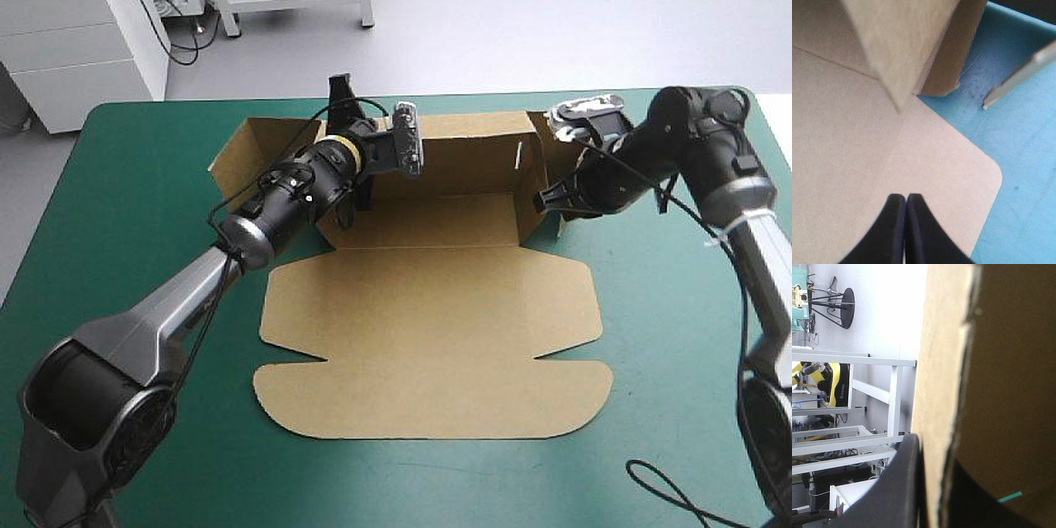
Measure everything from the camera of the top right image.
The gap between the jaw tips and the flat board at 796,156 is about 0.207 meters.
